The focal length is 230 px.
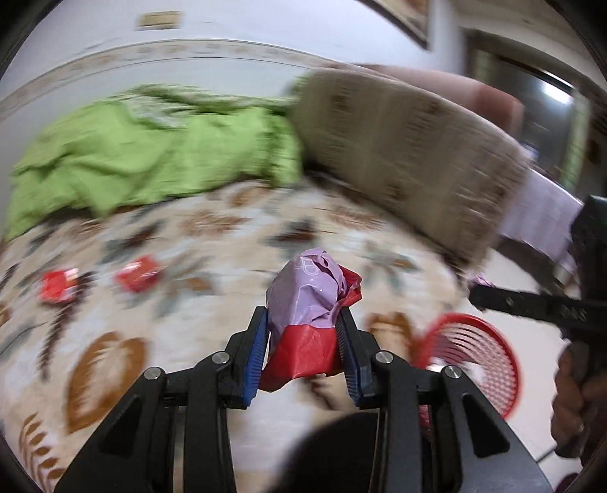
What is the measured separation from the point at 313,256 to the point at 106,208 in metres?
0.608

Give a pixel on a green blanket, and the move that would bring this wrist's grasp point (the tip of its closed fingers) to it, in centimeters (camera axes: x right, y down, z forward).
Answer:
(152, 152), offset (-42.3, -31.8, 38.3)

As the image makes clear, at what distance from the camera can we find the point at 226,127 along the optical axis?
646 mm

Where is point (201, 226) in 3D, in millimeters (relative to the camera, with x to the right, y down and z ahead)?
(-222, -59, 479)

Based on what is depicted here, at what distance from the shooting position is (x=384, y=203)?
2.097ft

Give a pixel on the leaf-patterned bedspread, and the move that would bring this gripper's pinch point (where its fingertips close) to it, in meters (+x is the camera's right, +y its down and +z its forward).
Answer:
[213, 235], offset (-0.184, -0.070, 0.324)

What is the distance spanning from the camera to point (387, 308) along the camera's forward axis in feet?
1.108

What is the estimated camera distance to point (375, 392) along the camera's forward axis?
2.38 inches

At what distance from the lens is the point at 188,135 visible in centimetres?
59.8

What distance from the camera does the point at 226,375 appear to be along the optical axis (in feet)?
0.226

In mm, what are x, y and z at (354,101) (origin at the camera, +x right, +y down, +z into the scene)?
(151, -438, 563)

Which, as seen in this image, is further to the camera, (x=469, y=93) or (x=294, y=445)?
(x=469, y=93)

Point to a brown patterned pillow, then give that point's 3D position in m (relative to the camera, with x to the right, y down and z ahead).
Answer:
(410, 152), at (0.272, -0.253, 0.504)

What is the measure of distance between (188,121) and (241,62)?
470 millimetres

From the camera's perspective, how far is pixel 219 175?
0.647 meters

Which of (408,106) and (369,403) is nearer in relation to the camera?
(369,403)

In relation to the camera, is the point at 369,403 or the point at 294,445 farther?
the point at 294,445

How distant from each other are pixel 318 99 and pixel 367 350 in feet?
2.530

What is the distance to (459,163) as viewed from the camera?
1.335 feet

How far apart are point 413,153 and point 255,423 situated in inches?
24.21
